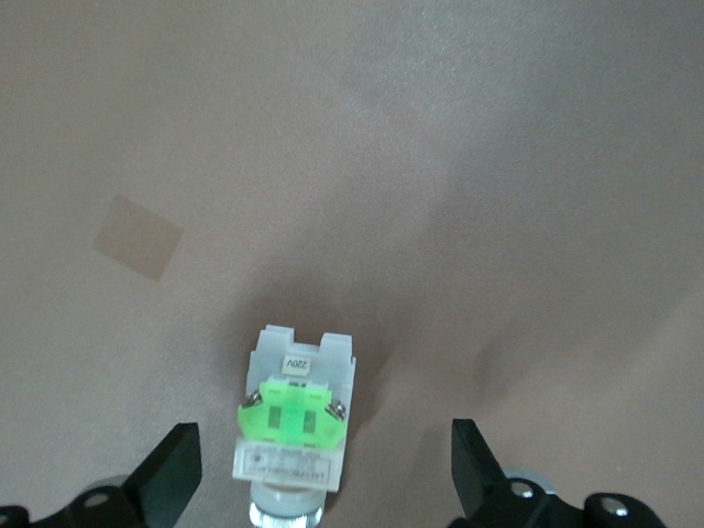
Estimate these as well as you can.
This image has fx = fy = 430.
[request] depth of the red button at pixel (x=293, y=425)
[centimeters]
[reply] roughly 14.1 cm
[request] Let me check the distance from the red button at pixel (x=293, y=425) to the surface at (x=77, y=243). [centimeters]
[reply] roughly 10.9 cm
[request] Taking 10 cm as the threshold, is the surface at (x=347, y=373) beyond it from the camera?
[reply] yes
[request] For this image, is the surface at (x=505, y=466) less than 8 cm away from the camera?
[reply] no
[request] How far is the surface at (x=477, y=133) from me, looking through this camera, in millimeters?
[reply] roughly 160 mm
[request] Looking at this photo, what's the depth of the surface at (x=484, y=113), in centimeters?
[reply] roughly 16.0 cm
